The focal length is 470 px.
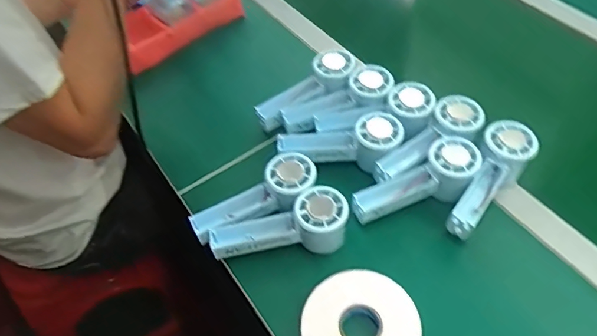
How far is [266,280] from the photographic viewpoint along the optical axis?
0.530 metres

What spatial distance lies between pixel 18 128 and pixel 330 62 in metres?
0.391

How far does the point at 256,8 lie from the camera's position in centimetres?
94.1

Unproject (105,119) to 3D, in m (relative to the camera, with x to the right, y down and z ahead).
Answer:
(-0.225, -0.056, 0.548)

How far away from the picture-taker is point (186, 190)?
602 mm

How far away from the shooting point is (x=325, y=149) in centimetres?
58.2

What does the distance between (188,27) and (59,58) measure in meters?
0.262

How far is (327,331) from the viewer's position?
0.455 m

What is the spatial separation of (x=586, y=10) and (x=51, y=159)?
0.871 metres

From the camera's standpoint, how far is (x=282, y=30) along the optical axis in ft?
3.435

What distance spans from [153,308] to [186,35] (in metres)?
0.569

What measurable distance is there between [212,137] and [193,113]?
11.4 centimetres

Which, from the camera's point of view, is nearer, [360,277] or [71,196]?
[360,277]

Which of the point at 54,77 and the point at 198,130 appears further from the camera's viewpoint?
the point at 198,130

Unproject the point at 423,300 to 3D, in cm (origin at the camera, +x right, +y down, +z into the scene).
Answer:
(13.7, 14.6, 51.6)

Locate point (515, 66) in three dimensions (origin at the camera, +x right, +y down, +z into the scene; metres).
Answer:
(0.718, -0.336, 1.552)

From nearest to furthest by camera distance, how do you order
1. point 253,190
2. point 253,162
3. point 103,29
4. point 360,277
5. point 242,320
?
point 360,277 → point 253,190 → point 253,162 → point 103,29 → point 242,320

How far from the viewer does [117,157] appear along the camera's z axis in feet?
2.520

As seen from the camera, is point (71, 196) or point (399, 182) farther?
point (71, 196)

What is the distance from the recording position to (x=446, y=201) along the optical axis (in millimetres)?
543

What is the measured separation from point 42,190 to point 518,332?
614 mm

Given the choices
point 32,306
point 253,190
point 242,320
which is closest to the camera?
point 253,190

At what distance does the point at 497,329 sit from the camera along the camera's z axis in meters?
0.491
